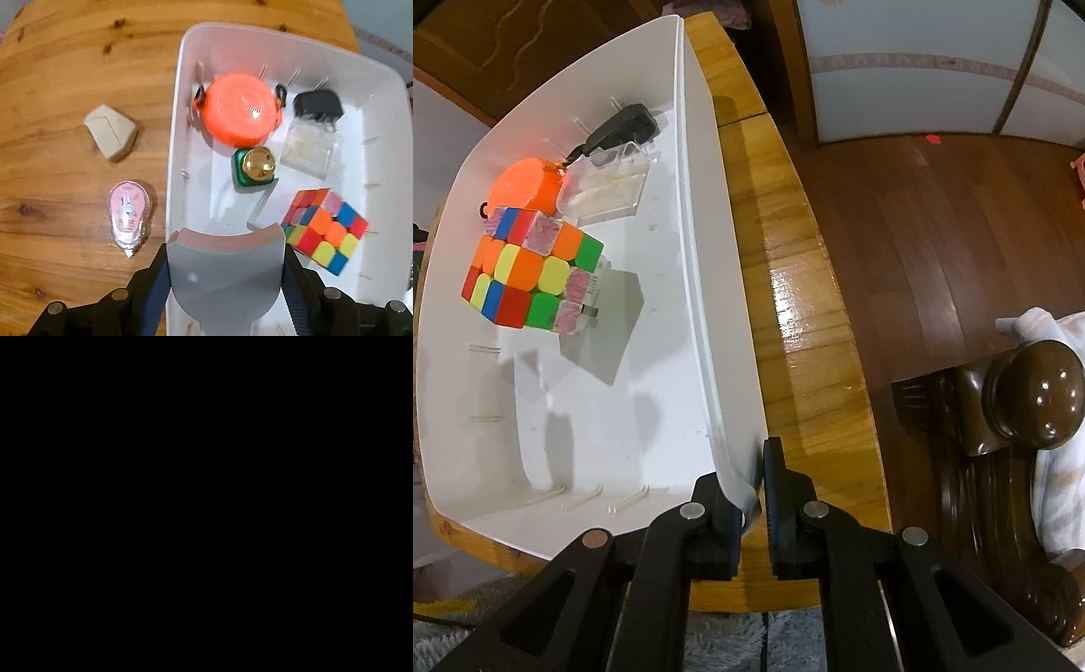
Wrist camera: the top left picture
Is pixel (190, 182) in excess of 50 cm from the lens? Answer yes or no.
No
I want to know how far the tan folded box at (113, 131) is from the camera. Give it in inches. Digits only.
8.9
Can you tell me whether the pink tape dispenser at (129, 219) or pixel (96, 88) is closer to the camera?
pink tape dispenser at (129, 219)
